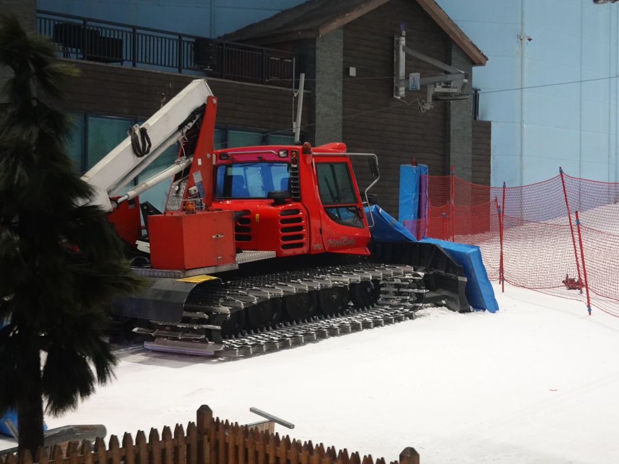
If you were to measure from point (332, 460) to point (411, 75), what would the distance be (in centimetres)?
2120

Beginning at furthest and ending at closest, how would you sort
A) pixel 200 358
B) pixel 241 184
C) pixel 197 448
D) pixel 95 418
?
pixel 241 184 → pixel 200 358 → pixel 95 418 → pixel 197 448

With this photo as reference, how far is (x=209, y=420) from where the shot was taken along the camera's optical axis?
5623mm

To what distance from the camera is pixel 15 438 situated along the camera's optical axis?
292 inches

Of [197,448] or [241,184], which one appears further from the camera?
[241,184]

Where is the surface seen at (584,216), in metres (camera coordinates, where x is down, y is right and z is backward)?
(-0.58, 10.06, -32.60)

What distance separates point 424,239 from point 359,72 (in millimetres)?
10180

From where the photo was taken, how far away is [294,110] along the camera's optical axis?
2313 centimetres

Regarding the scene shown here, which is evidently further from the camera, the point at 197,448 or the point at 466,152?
the point at 466,152

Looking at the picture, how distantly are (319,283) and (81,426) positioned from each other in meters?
5.69

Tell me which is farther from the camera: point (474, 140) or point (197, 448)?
point (474, 140)

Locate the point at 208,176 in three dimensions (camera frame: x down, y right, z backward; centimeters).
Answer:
(-81, -149, -1303)

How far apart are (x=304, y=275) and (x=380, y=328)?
1.46 metres

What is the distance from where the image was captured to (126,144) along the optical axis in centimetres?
1150

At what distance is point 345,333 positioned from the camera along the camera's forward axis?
42.1ft

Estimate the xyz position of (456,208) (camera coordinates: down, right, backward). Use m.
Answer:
(-0.68, 4.27, -25.88)

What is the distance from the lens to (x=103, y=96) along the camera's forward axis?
1902 cm

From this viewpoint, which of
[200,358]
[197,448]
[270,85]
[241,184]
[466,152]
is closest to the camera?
[197,448]

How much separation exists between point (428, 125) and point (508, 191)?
528cm

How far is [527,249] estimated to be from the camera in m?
26.1

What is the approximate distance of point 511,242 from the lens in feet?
90.4

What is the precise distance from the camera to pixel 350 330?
42.3 feet

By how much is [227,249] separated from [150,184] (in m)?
1.42
